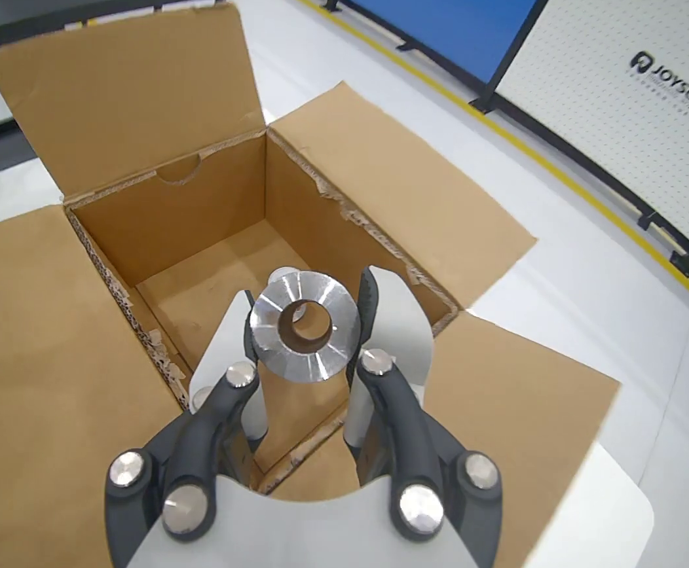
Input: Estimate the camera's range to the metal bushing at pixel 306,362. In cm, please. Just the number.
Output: 10.4
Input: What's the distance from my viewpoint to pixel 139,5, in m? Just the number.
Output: 0.495
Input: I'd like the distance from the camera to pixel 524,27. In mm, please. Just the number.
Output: 1752
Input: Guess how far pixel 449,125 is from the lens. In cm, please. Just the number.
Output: 193.2
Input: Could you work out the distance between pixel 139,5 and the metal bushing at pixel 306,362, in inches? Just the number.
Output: 29.4
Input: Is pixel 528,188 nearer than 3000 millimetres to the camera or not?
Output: Yes
